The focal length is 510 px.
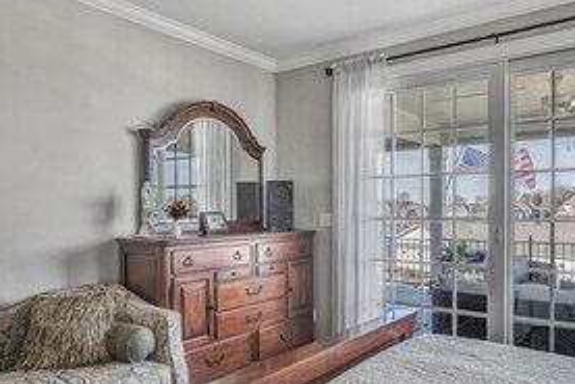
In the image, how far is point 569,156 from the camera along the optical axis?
124 inches

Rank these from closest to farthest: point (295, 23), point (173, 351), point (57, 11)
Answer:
1. point (173, 351)
2. point (57, 11)
3. point (295, 23)

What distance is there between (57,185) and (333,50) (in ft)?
7.80

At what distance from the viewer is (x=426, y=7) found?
11.6 feet

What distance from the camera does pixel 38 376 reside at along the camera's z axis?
7.82 feet

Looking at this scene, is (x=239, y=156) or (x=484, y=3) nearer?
(x=484, y=3)

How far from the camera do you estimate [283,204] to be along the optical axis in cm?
432

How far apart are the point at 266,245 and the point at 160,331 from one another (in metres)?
1.23

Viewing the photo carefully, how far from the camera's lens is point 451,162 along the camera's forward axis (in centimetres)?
368

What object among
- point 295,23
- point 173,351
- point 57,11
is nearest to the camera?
point 173,351

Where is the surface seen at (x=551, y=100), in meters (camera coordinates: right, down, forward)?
(1.71, -0.57, 3.27)

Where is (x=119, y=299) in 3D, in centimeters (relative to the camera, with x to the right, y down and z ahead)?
(-97, 65, 295)

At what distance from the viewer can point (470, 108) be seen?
12.0 feet

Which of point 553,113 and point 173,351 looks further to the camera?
point 553,113

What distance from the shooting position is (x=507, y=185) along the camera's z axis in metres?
3.36

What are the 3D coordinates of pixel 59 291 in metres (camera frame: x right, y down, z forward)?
(-1.33, 0.60, 3.00)

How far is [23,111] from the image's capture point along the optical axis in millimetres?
3046

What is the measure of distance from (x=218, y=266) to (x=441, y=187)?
1.71 meters

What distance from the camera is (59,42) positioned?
3.23m

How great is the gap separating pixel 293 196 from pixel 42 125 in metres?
2.04

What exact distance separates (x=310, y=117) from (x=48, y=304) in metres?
2.57

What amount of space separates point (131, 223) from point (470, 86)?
2.56 meters
